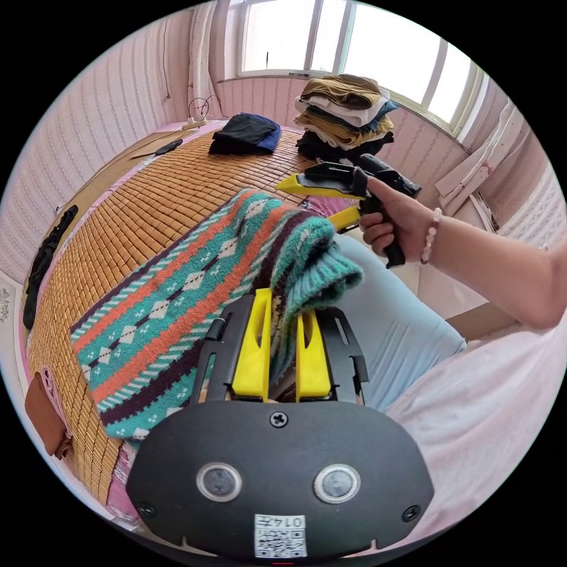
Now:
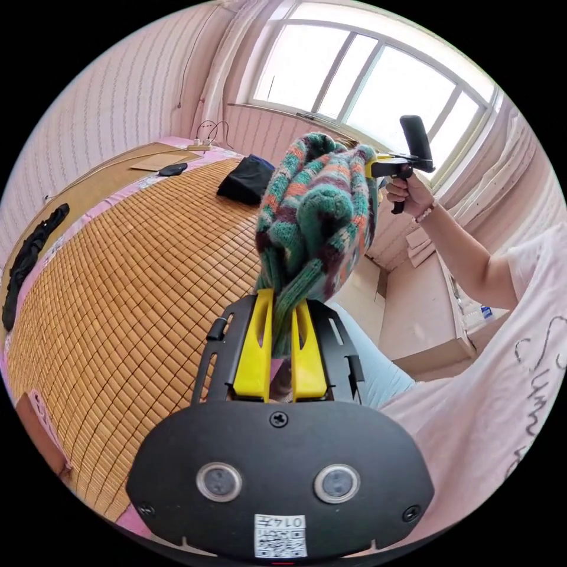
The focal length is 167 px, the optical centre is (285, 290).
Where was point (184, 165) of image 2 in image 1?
[179, 140]
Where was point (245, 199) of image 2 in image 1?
[236, 151]
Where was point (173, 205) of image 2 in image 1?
[166, 173]
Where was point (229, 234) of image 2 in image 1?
[217, 182]
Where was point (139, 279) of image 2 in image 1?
[130, 241]
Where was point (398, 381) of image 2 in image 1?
[441, 337]
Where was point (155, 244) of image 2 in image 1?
[146, 208]
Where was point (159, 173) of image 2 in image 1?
[155, 154]
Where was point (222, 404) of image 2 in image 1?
on the gripper
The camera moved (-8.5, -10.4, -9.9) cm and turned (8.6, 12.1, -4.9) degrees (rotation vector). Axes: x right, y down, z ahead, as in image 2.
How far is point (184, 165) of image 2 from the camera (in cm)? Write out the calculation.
In image 1: (179, 140)
Lens distortion: too large to triangulate
Depth by eye ≈ 68.7 cm
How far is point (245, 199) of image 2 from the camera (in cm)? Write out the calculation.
In image 1: (236, 151)
Lens distortion: too large to triangulate
Depth by eye ≈ 62.9 cm
